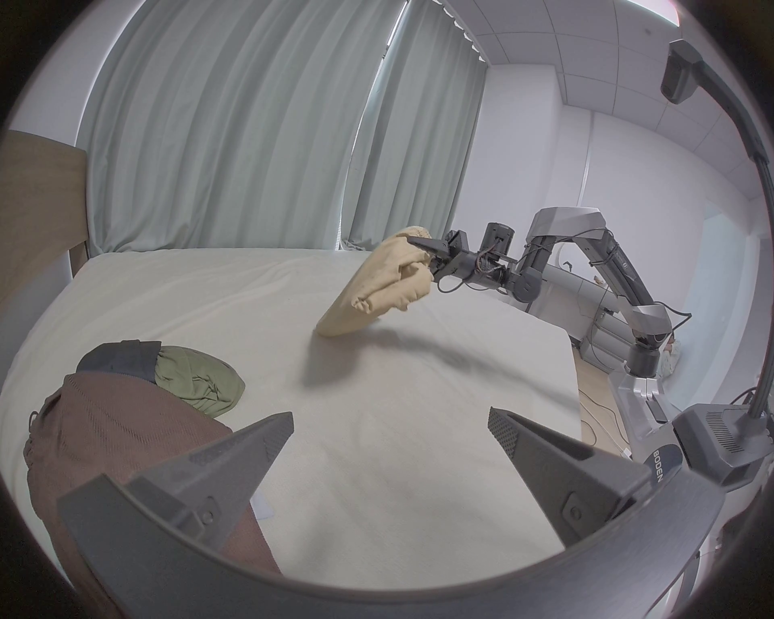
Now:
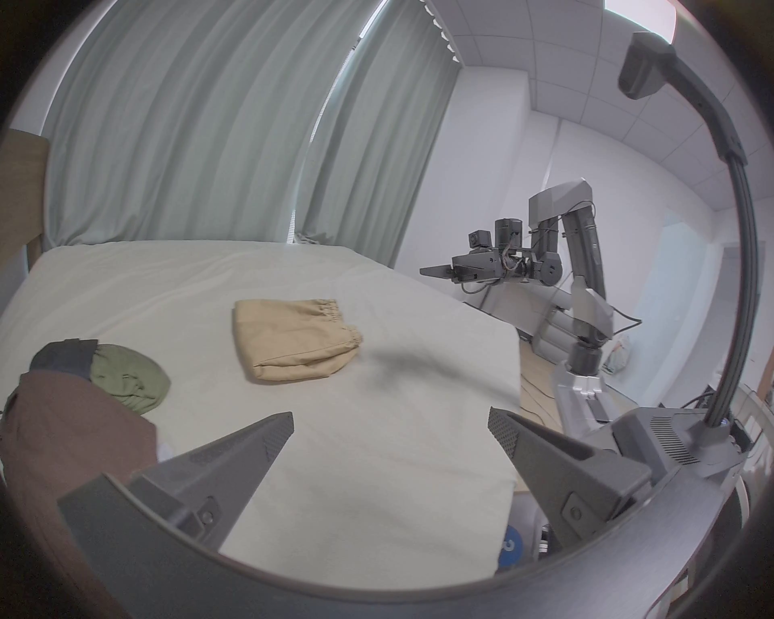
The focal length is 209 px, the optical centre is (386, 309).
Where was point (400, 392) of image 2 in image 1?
[469, 394]
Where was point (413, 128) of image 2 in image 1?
[449, 131]
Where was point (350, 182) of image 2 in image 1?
[392, 189]
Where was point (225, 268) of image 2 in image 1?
[282, 274]
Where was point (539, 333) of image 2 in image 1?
[588, 337]
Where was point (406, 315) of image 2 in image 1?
[463, 318]
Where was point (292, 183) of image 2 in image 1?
[337, 191]
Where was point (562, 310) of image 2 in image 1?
[611, 312]
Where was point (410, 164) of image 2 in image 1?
[450, 167]
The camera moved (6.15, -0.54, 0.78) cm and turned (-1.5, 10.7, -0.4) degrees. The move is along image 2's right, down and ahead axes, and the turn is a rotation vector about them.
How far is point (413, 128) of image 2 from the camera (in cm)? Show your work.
Match in image 1: (449, 131)
Lens distortion: too large to triangulate
Depth by eye ≈ 154.9 cm
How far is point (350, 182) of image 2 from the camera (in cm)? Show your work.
Match in image 1: (392, 189)
Lens distortion: too large to triangulate
Depth by eye ≈ 141.5 cm
